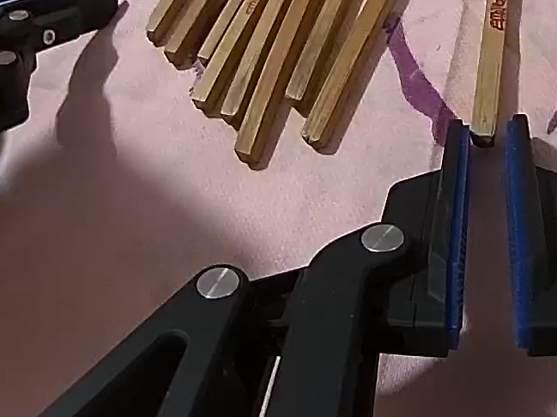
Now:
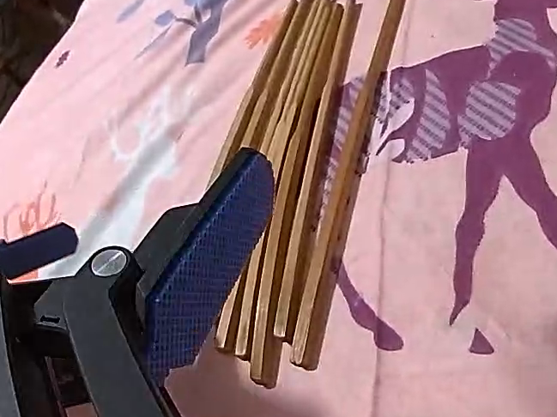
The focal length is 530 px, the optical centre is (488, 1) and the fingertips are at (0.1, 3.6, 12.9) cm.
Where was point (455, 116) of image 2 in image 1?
out of view
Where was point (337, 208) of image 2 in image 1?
out of view
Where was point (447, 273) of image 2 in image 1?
[551, 66]
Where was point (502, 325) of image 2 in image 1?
out of view
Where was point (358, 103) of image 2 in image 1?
out of view
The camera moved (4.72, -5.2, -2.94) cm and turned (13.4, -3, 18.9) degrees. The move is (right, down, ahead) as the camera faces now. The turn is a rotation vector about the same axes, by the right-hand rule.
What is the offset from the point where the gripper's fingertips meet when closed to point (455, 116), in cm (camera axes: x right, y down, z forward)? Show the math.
In image 1: out of view, so can't triangulate
Depth by eye ≈ 21.6 cm
Right of the camera = (x - centre x) * depth / focal length = (455 - 488) * 21.6 / 530 = -1.3 cm
Down from the camera = (y - centre y) * depth / focal length = (116 - 1) * 21.6 / 530 = 4.7 cm
Offset = (right, down, depth) - fingertips = (-1.3, 4.7, 21.6) - (0.1, 3.6, 12.9) = (-1.4, 1.1, 8.7) cm
Would closing now pinch that exact spot? no
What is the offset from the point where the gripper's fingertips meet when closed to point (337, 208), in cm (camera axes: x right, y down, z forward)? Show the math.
In image 1: out of view, so can't triangulate
Depth by eye ≈ 19.5 cm
Right of the camera ≈ -6.1 cm
Down from the camera ≈ 8.3 cm
Offset = (right, down, depth) - fingertips = (-6.1, 8.3, 19.5) - (0.1, 3.6, 12.9) = (-6.2, 4.7, 6.6) cm
Would closing now pinch that exact spot? no
